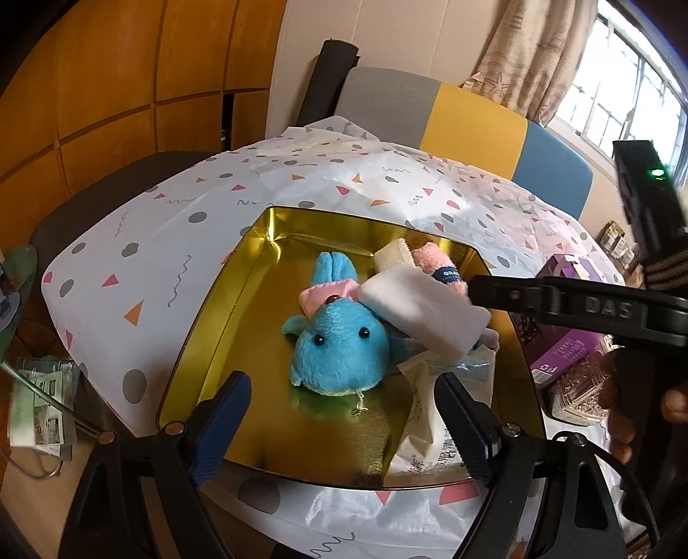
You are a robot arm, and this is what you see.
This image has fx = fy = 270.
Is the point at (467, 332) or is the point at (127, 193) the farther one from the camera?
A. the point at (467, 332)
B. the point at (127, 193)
B
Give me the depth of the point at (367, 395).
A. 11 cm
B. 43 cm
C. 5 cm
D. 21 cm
D
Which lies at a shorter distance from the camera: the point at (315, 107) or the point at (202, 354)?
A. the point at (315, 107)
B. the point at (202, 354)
B
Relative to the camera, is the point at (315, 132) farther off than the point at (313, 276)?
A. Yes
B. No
A
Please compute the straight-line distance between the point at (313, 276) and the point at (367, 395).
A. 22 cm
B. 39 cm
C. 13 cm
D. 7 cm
C
